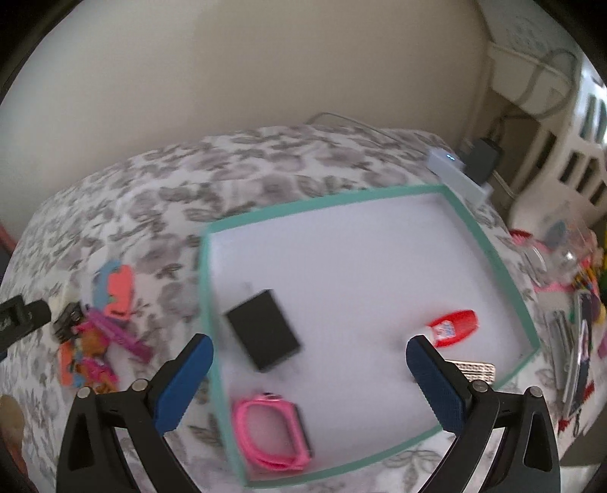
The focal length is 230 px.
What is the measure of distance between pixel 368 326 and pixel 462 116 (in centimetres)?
54.1

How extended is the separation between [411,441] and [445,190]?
27.9 cm

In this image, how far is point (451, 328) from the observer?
16.3 centimetres

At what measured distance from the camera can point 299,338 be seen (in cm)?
18.4

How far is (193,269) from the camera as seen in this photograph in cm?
22.4

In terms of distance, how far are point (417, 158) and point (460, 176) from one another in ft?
0.290

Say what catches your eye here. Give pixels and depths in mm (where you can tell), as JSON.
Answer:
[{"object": "red bottle", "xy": [453, 328], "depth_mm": 163}, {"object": "teal-rimmed white tray", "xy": [448, 192], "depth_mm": 248}, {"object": "phone", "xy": [584, 341]}, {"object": "black adapter", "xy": [262, 334], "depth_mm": 159}, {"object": "glass jar", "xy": [565, 254]}, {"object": "grey power strip", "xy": [455, 173], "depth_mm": 279}]

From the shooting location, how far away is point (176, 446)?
0.131 metres

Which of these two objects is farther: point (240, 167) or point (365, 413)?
point (240, 167)

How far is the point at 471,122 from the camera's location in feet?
1.198

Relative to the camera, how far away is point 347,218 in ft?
0.817

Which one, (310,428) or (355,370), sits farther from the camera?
(355,370)

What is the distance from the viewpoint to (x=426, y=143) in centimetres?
36.8

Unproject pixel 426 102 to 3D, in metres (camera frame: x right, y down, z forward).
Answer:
(0.257, -0.355, 0.360)

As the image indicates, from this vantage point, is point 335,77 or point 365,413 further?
point 335,77

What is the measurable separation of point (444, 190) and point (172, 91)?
52.0cm

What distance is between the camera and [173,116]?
0.356m

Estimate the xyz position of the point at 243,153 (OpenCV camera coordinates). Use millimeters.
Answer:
(-103, -184, 336)
